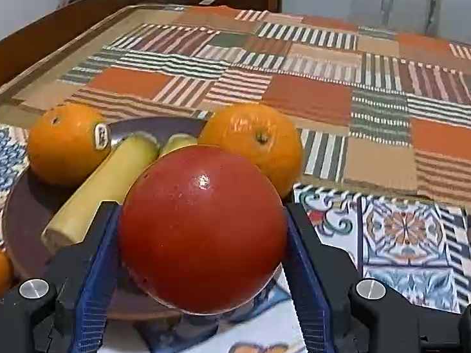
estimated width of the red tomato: 0.044 metres
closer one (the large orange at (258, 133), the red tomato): the red tomato
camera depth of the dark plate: 0.260 metres
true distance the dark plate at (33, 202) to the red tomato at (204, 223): 0.209 metres
